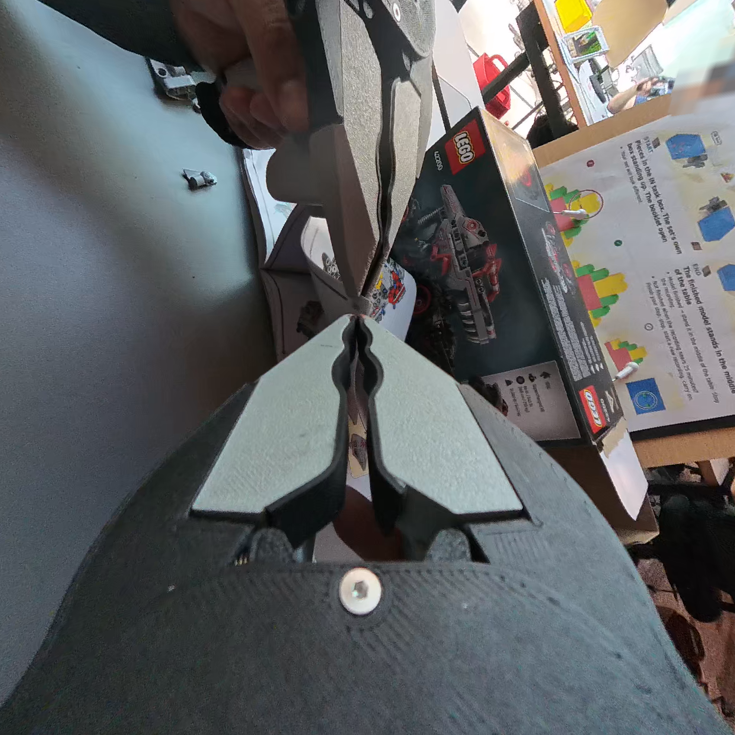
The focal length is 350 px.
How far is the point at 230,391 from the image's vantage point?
0.232 metres

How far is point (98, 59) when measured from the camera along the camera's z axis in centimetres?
22.0

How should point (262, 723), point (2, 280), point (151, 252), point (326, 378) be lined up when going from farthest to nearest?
point (151, 252) > point (2, 280) > point (326, 378) > point (262, 723)

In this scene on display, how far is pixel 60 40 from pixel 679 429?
567 millimetres

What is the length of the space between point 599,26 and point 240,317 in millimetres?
2336

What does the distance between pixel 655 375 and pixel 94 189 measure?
1.554 ft

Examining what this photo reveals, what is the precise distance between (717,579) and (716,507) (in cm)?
29.1

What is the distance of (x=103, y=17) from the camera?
16.7cm

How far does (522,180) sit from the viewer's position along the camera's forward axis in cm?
28.0

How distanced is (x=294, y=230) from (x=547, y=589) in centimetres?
22.2

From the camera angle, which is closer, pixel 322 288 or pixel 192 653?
pixel 192 653

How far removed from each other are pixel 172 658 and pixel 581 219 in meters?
0.436

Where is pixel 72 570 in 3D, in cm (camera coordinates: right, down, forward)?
(-14.0, 9.5, 16.6)

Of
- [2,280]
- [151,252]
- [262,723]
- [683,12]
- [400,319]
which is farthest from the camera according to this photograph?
[683,12]

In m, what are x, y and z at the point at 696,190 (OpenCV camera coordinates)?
(0.305, -0.167, 0.324)

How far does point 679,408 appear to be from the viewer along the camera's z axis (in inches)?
13.11

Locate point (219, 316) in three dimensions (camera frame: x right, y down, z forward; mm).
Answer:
(-104, -37, 237)

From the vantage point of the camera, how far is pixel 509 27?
12.211 ft

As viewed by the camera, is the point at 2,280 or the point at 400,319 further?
the point at 400,319

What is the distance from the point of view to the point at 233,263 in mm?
253

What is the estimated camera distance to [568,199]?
0.359 meters

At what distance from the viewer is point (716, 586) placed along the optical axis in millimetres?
1614

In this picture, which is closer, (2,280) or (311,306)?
(2,280)
